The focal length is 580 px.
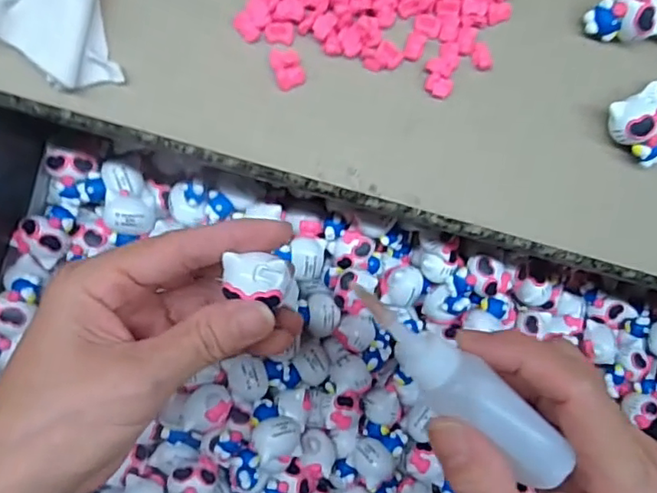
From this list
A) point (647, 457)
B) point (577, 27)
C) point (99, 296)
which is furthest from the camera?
point (577, 27)

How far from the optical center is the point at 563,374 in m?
0.182

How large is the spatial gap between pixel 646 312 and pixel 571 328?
0.063m

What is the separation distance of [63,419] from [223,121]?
13.5 centimetres

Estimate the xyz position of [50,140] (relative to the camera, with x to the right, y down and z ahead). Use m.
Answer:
(-0.151, -0.057, 0.330)

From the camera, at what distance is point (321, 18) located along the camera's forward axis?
25.4cm

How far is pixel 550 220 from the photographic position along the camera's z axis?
10.88 inches

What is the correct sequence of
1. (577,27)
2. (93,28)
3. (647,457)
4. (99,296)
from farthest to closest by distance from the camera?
(577,27), (93,28), (99,296), (647,457)

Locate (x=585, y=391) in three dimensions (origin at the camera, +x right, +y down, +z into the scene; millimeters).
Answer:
(82, 47, 180)

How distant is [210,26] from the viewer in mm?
256

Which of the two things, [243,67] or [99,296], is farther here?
[243,67]

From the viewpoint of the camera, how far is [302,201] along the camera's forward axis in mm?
342

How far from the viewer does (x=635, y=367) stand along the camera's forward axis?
36.0 centimetres

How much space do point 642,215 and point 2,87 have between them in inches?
11.64

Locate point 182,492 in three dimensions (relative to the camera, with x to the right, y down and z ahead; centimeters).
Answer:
(-7.8, 13.3, 31.1)

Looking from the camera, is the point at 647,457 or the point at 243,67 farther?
the point at 243,67

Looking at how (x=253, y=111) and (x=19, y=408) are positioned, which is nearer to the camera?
(x=19, y=408)

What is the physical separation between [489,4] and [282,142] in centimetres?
11.2

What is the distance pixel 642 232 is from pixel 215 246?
210mm

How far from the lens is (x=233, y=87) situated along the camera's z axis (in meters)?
0.257

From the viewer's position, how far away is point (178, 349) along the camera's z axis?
0.209 meters

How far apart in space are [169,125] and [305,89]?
0.060 meters

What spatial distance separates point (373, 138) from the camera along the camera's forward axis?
0.263m
